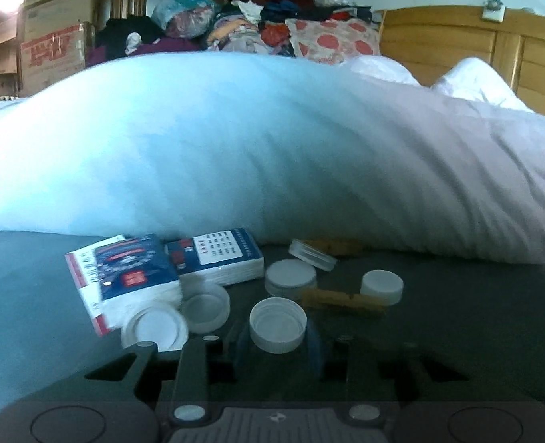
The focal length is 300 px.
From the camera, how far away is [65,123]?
230 mm

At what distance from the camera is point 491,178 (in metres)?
0.218

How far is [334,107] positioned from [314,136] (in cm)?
3.6

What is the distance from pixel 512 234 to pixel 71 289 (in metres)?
0.358

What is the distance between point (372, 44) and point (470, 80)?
72.5 centimetres

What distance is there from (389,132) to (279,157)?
3.78 inches

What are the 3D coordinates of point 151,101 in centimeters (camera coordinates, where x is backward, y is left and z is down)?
(-23.4, 10.6, -10.8)

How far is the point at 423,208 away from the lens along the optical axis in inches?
8.75

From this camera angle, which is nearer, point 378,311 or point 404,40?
point 378,311

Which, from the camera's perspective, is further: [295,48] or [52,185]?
[295,48]

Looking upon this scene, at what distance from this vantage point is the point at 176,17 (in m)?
1.172

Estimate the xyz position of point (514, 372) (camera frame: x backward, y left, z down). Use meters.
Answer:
(-0.102, -0.127, 0.075)

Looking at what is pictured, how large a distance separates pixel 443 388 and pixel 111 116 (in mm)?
291

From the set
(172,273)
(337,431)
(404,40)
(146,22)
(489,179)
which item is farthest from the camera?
(146,22)

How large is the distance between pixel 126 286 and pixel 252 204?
120 mm

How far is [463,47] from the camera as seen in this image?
2.481 feet

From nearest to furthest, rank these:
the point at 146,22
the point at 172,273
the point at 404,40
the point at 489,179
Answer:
the point at 172,273 < the point at 489,179 < the point at 404,40 < the point at 146,22

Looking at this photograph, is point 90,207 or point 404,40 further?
point 404,40

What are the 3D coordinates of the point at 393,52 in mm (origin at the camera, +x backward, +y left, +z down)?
(-1055, -502, -738)

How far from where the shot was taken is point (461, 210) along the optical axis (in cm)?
21.8

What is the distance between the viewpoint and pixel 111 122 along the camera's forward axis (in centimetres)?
23.1

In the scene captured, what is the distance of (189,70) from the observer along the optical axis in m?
0.243

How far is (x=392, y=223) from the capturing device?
0.748 feet
